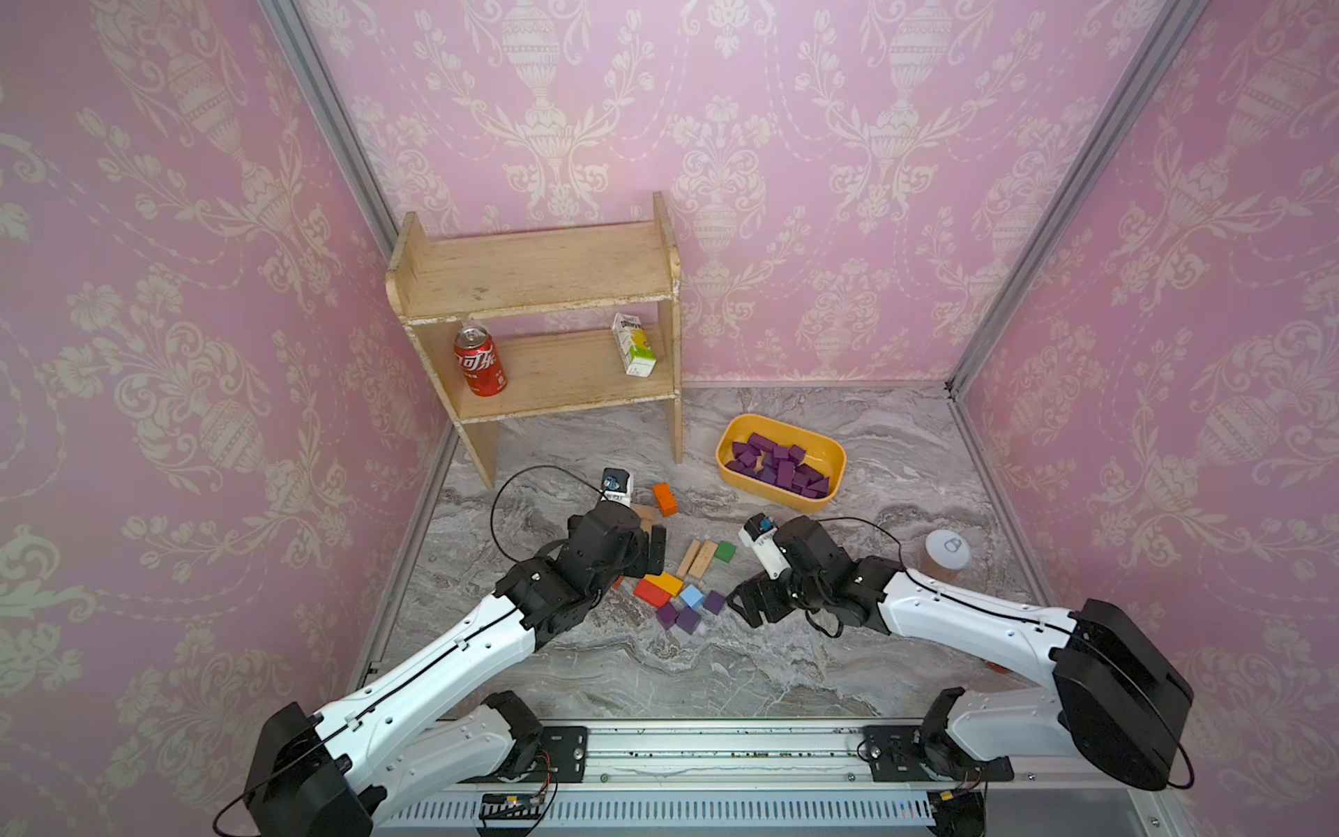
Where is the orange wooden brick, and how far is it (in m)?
(668, 506), 0.999 m
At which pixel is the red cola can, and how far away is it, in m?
(476, 354), 0.839 m
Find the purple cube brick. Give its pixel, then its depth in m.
(687, 619), 0.862 m
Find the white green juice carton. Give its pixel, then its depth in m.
(637, 358), 0.906 m
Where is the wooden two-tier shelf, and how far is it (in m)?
(523, 324), 1.133 m
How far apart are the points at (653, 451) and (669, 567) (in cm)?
26.9
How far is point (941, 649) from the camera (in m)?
0.85
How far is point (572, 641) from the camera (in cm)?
86.0
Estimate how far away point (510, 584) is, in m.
0.54
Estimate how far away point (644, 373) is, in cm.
93.3
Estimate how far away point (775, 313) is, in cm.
110.7
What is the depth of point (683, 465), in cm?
108.4
